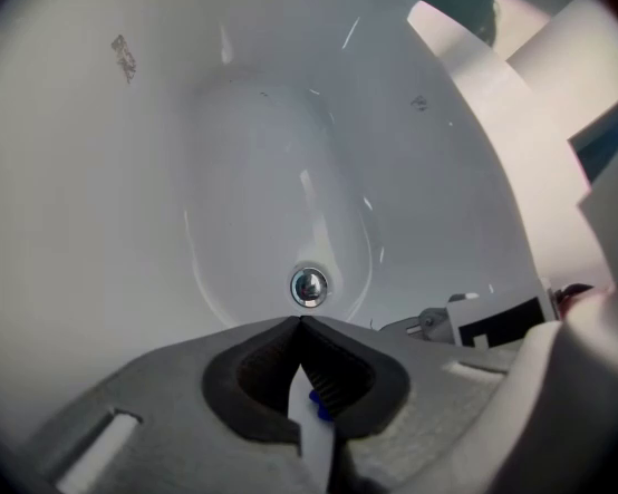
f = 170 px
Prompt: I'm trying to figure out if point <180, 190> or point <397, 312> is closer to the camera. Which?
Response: point <180, 190>

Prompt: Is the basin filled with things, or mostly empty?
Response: The basin is mostly empty.

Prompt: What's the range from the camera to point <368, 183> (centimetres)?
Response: 36.9 centimetres

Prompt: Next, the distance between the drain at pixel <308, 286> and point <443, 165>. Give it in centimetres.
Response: 34.2 centimetres

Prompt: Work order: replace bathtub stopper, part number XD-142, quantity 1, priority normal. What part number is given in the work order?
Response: XD-142

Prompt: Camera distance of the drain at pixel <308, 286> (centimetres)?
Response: 28.9 centimetres

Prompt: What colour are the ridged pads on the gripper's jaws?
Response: Black

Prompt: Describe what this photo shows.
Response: The camera looks down into a smooth, pale basin that resembles a bathtub, with a round metal fitting at its bottom. A grey gripper with black ridged pads fills the lower edge of the view. White surfaces and a few dark objects can be seen along the right side.

